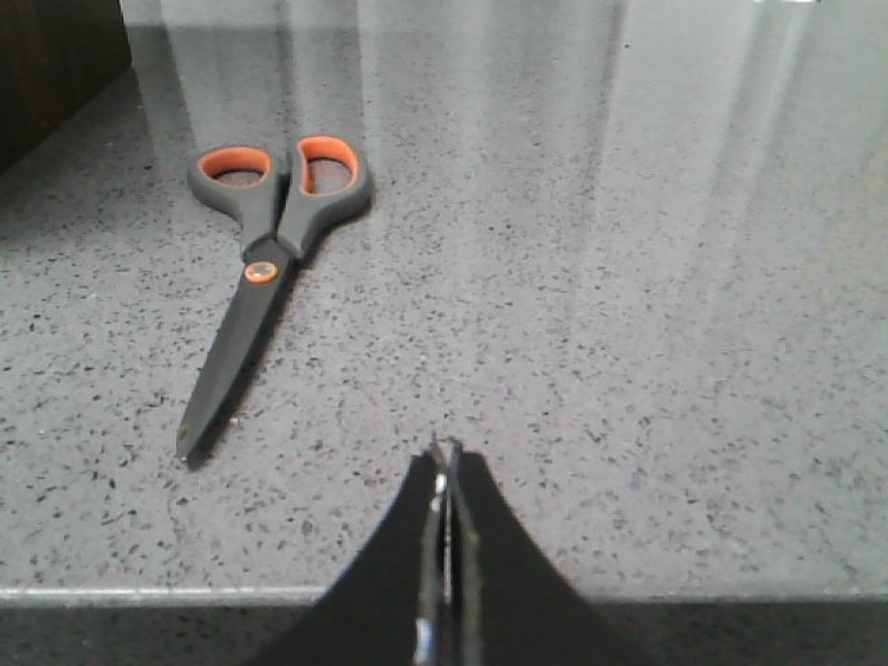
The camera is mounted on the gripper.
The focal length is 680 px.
> How much should the hand move up or down, in its own frame, to line up with the scissors seen at (265, 265) in centimeters? Answer in JSON. Positive means down.
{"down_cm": -1.5}
> Should the end effector go left or right so it's aligned with the scissors seen at (265, 265)? Answer in JSON.
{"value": "left"}
> Still short of the scissors seen at (265, 265) after the jaws advance 4 centimeters straight ahead? Answer in JSON.
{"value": true}
